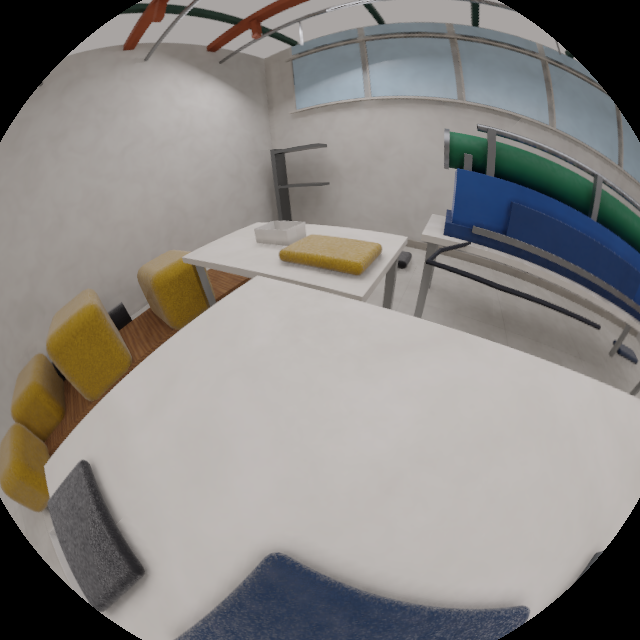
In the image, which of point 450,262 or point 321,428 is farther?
point 450,262

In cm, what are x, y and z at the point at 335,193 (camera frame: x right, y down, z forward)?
(28.5, -232.3, 359.2)

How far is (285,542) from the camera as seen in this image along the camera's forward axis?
0.221 metres

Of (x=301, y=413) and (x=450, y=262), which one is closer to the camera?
(x=301, y=413)

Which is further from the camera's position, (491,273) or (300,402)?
(491,273)

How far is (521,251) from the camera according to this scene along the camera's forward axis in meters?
1.019

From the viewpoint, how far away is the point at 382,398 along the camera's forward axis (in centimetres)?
43.6

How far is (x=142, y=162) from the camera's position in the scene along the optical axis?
173.3cm

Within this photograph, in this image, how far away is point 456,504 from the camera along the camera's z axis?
234 mm

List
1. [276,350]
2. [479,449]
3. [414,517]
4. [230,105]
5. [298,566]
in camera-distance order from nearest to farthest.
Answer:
1. [298,566]
2. [414,517]
3. [479,449]
4. [276,350]
5. [230,105]

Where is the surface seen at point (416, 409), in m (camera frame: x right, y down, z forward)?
(0.201, 0.187, 0.404)

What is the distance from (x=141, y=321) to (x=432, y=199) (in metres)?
4.455

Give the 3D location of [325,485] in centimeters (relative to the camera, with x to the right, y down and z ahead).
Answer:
(0.9, 28.3, 30.4)

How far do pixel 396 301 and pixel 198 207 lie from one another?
323.1 cm

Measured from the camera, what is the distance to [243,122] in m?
2.719

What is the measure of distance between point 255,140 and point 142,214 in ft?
8.393

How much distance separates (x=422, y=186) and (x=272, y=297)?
10.893 feet

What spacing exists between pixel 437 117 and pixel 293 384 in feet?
12.603

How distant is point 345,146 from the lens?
292.8 centimetres

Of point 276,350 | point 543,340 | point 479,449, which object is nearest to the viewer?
point 479,449

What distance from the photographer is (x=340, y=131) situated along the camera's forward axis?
109.39 inches

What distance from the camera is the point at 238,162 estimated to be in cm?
308.3

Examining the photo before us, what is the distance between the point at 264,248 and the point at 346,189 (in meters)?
2.907
